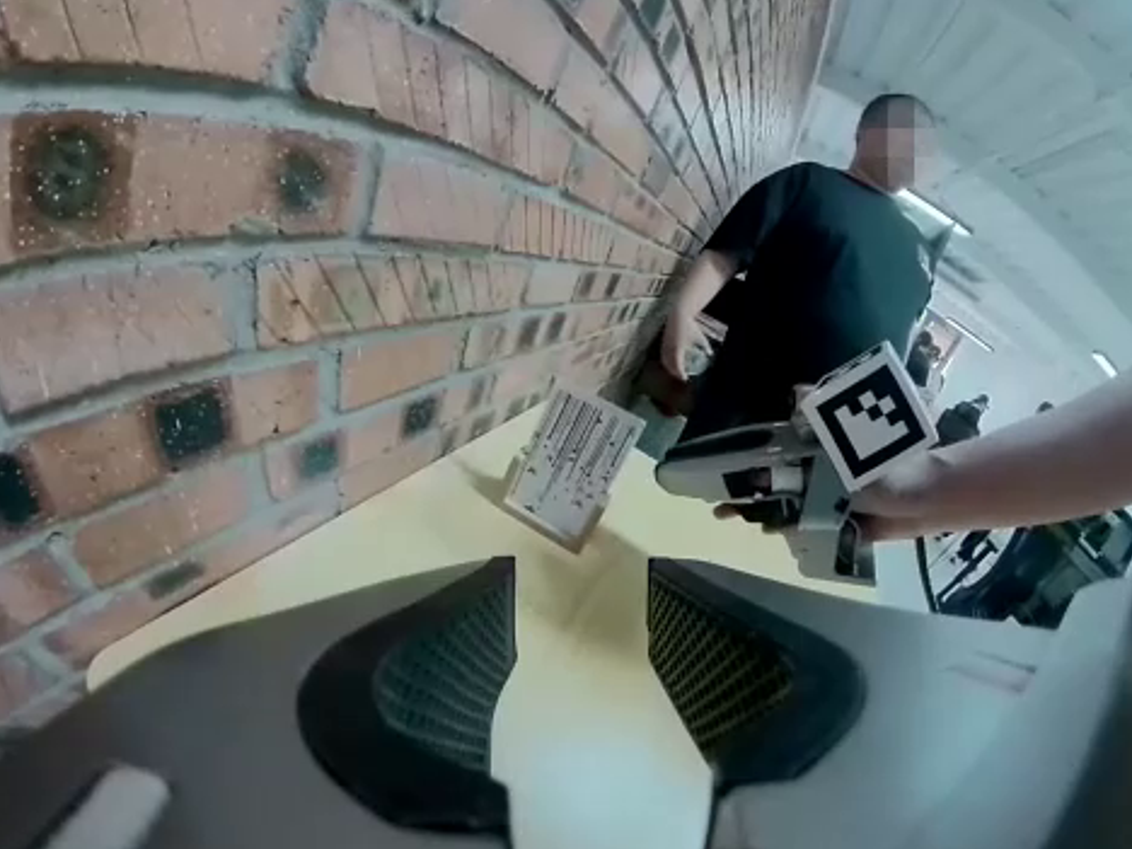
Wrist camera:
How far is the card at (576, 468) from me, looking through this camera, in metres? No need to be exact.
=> 0.34 m.
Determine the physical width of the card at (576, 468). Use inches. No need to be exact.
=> 4 in.
